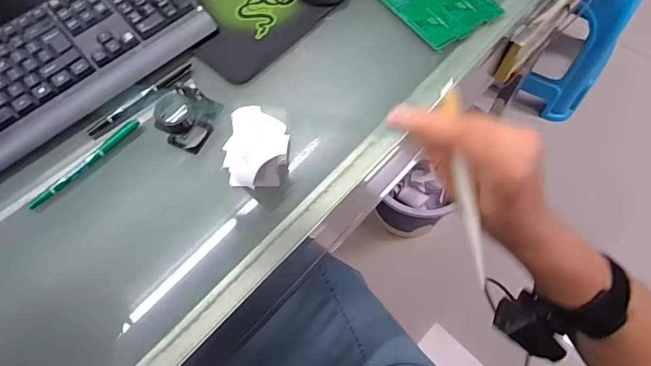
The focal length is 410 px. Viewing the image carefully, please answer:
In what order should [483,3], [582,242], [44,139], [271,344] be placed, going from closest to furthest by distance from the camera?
[582,242]
[44,139]
[483,3]
[271,344]

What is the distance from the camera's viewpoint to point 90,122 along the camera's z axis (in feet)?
1.556

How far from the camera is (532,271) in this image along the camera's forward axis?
1.060 ft

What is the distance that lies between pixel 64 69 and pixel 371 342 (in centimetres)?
52.0

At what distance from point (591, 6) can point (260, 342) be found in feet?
3.563

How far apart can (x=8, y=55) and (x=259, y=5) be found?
0.990 ft

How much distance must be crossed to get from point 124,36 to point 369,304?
0.491 metres

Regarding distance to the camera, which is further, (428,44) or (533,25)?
(533,25)

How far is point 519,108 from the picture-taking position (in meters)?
1.354

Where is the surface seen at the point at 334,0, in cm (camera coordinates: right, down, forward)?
(1.1, -23.5, 52.9)

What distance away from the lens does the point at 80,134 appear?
0.471 m

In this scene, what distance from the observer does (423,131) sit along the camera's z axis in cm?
26.7

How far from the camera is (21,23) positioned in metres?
0.498

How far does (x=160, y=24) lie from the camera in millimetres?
503

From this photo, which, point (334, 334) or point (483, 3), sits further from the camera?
point (334, 334)

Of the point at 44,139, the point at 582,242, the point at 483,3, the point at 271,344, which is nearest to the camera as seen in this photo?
the point at 582,242

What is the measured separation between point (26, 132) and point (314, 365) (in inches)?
17.92

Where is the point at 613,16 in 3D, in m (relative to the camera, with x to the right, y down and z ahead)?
(0.714, -0.413, 1.023)

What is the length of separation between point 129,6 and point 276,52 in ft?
0.619

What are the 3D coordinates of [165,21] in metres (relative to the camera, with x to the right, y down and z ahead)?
(-0.196, -0.198, 0.505)

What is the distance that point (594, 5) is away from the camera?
1.018 metres

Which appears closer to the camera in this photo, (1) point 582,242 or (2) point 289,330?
(1) point 582,242

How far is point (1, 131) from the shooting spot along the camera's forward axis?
0.453 metres
